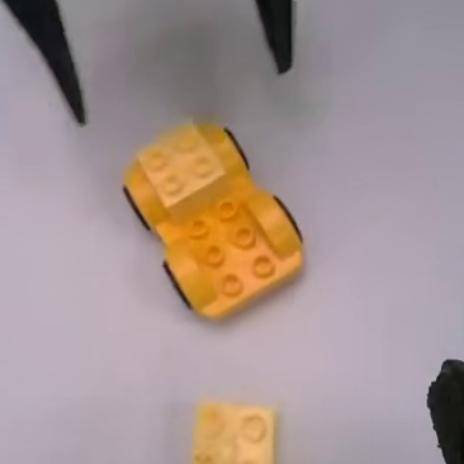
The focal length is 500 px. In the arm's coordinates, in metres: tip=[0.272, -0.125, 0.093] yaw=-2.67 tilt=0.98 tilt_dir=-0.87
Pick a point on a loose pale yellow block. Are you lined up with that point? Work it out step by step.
Loose pale yellow block: pixel (232, 458)
Going straight down, the gripper lands at: (288, 432)
Offset right in the picture ≈ -0.021 m
Offset up in the picture ≈ -0.010 m
Picture right, in the arm's axes = (cos(yaw), sin(yaw)) = (cos(-2.67), sin(-2.67)) = (-0.891, -0.454)
Picture up, in the arm's axes = (-sin(yaw), cos(yaw)) = (0.454, -0.891)
Move = offset right × picture right + offset up × picture up = -0.021 × (-0.891, -0.454) + (-0.010) × (0.454, -0.891) = (0.014, 0.018) m
Target = tip + move = (0.272, -0.125) + (0.014, 0.018) = (0.286, -0.107) m
Length of the move = √(0.014² + 0.018²) = 0.023 m
Lined up (within 0.02 m)? 0.023 ≥ 0.02, so no
